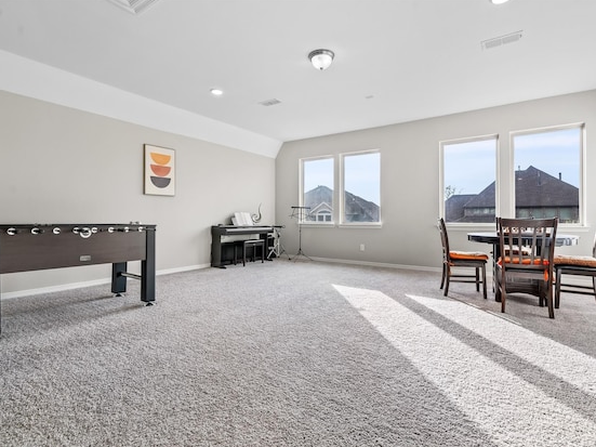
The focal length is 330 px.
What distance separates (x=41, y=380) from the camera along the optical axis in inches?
73.2

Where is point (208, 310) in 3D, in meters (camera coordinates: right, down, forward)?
(-0.92, 0.89, 3.33)

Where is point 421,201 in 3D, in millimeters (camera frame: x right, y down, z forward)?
(2242, -392, 5959)

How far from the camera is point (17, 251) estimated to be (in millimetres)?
2661

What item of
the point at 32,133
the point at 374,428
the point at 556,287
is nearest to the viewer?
the point at 374,428

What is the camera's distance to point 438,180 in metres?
5.80

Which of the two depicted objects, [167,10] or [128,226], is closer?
[167,10]

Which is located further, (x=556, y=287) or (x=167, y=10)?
(x=556, y=287)

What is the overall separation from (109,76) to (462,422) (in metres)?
5.00

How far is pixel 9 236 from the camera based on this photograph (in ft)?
8.59

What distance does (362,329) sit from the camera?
9.11 ft

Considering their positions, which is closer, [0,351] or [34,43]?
[0,351]

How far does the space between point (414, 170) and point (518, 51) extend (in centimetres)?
263

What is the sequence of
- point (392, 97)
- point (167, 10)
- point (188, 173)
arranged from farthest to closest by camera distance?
point (188, 173)
point (392, 97)
point (167, 10)

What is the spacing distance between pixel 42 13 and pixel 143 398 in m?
3.36

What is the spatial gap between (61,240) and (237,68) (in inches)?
106

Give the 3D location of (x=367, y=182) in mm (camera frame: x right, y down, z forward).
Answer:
(1418, -841, 6707)

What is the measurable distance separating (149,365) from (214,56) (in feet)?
10.6

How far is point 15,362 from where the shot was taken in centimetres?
210

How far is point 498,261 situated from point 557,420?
95.5 inches

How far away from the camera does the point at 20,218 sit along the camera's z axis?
12.6ft

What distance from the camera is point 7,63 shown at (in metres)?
3.59

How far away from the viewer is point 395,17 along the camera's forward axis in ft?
9.79
